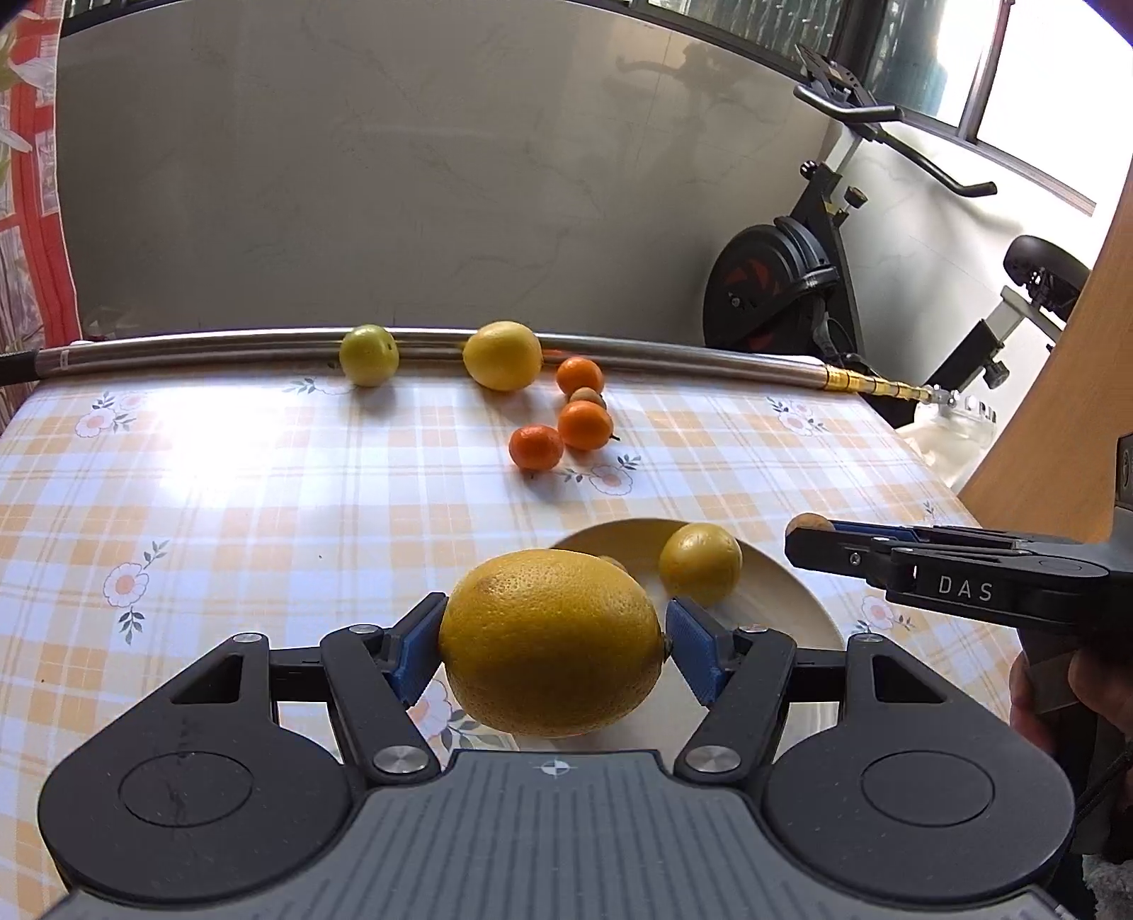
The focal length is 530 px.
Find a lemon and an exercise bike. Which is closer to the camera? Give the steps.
Lemon: pixel (552, 643), depth ≈ 11.2 cm
Exercise bike: pixel (780, 289), depth ≈ 116.8 cm
Depths: 11.2 < 116.8
Closer: lemon
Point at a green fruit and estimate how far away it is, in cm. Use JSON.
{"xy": [367, 356], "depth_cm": 37.2}
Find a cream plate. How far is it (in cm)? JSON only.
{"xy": [769, 595], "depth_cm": 29.6}
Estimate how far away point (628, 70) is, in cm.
105.3
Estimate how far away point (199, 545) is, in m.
0.253
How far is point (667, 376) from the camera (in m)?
0.503
